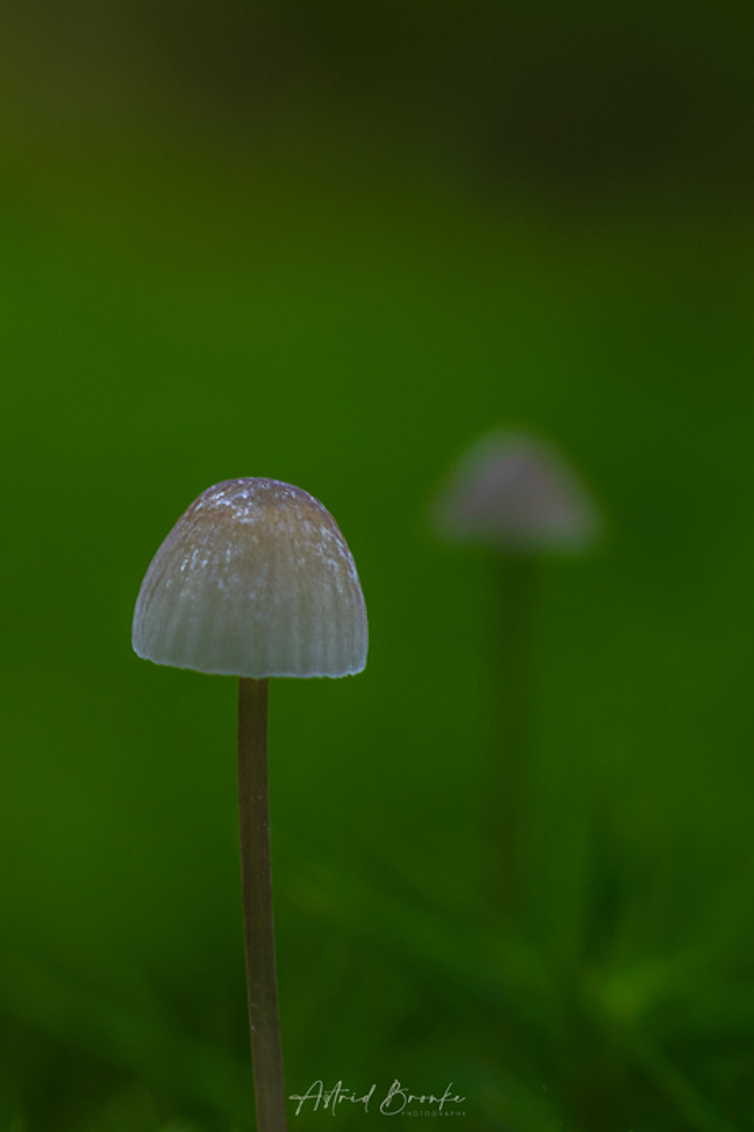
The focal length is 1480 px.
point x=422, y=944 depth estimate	14.4 cm
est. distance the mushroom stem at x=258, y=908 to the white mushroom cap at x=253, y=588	2.2 cm
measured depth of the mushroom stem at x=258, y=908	10.0 cm
